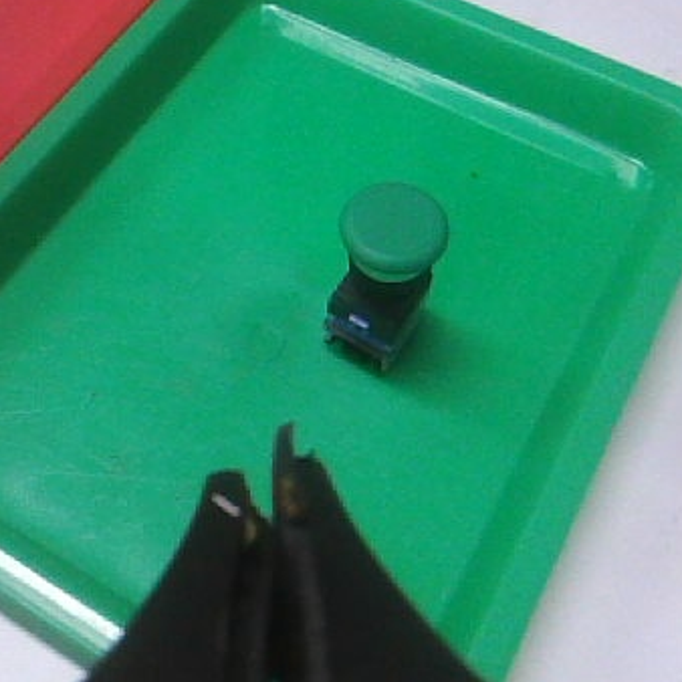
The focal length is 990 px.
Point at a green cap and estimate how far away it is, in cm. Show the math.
Position in the image: (392, 224)
Opposite edges: (348, 253), (440, 207)
Size in pixels = √((440 - 348)² + (253 - 207)²) = 103 px
True size ≈ 3.6 cm
Depth = focal length × true size / size in pixels = 990 × 3.6 / 103 = 34.6 cm
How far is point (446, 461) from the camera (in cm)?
37.4
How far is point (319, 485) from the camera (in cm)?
10.7
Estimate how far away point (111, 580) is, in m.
0.349
